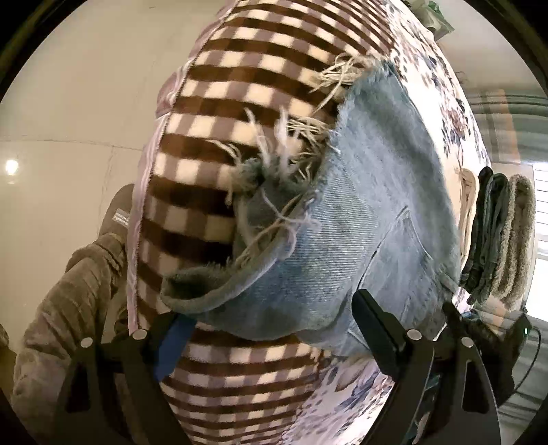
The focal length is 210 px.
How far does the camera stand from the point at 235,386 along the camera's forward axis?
0.139 metres

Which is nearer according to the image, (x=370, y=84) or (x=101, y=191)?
(x=370, y=84)

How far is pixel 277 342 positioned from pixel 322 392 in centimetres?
12.5

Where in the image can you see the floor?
(69, 103)

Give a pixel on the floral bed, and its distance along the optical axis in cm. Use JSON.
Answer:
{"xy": [219, 68], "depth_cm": 10.7}

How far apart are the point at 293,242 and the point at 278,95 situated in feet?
0.318

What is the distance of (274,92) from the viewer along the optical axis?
4.62 inches

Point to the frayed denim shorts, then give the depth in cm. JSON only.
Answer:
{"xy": [370, 219], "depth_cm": 14.5}

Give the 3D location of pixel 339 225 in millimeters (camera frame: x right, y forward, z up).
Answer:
(39, 125, 4)

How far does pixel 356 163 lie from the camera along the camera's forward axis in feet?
0.431

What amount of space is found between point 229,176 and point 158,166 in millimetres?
49

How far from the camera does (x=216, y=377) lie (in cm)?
13.2

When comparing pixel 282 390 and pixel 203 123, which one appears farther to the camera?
pixel 282 390

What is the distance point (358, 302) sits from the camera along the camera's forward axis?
0.338 ft

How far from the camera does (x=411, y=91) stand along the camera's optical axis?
0.599ft

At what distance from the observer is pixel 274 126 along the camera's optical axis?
0.400 feet

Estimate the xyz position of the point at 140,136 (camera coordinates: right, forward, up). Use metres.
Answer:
(-0.366, 0.438, 0.257)

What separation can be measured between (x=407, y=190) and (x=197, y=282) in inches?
7.59

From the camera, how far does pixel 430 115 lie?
0.700 feet
